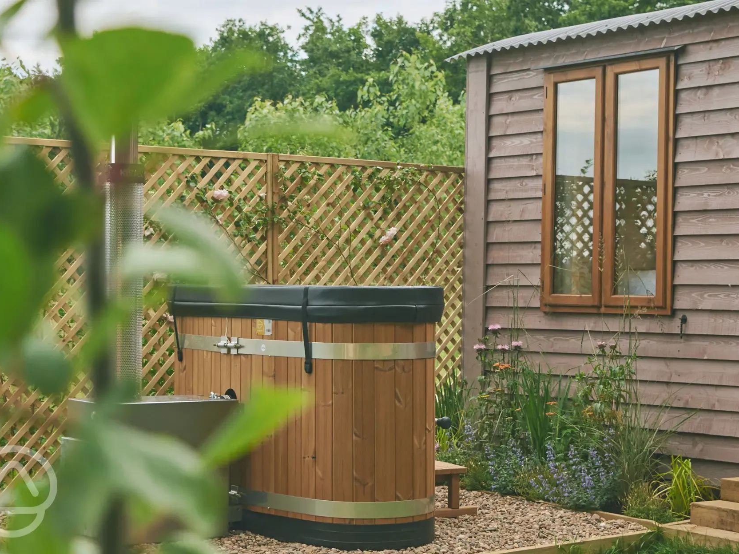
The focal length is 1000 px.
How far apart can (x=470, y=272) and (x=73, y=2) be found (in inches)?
258

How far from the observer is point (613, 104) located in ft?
19.3

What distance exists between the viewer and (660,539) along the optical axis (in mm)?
4568

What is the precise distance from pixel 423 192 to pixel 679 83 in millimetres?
1860

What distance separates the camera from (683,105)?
18.2 ft

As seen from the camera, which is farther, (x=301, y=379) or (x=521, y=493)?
(x=521, y=493)

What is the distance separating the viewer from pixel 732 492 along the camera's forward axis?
16.5 feet

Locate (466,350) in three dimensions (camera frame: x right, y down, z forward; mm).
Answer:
(651, 499, 6755)

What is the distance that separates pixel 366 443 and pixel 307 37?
68.9ft

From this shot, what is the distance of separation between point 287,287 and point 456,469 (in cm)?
131

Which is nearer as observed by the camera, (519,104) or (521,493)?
(521,493)

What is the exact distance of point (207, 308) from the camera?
458 cm

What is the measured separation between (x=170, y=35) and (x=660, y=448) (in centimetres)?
565

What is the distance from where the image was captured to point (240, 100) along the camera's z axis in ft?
65.6

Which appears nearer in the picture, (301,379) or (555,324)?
(301,379)

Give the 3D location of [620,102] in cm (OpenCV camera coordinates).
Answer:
(147, -102, 586)

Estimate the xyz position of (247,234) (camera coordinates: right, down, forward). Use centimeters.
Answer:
(-72, -25, 590)

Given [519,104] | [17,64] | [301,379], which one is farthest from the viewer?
[519,104]

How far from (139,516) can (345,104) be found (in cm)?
2282

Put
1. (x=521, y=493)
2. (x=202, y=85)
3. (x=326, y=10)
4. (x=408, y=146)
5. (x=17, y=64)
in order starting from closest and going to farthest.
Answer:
(x=202, y=85)
(x=17, y=64)
(x=521, y=493)
(x=408, y=146)
(x=326, y=10)

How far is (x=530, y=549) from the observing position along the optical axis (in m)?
4.16

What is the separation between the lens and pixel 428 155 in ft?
50.2

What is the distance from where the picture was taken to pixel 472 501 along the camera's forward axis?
5292 millimetres
